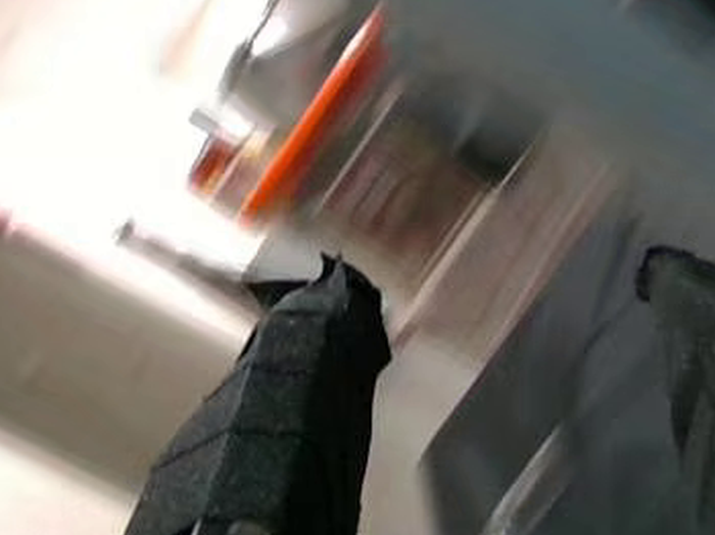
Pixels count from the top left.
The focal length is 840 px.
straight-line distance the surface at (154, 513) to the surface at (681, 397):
5.8 centimeters
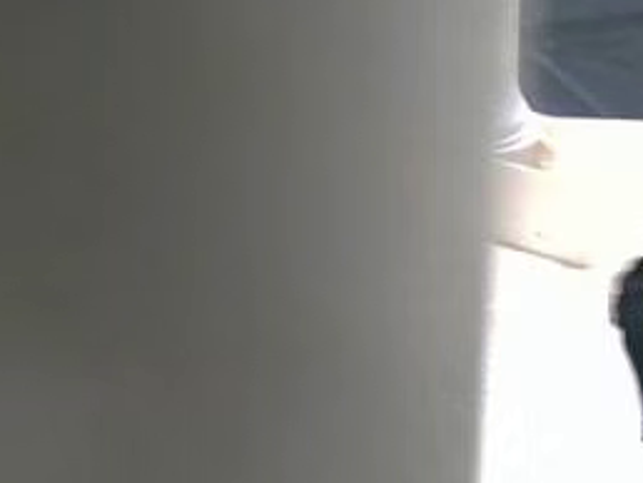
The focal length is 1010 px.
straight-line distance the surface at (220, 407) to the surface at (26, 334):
0.8 centimeters
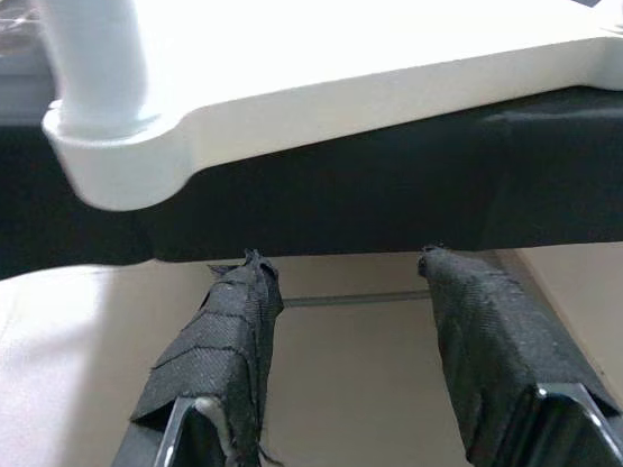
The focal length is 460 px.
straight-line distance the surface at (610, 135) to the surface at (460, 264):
25.9 centimeters
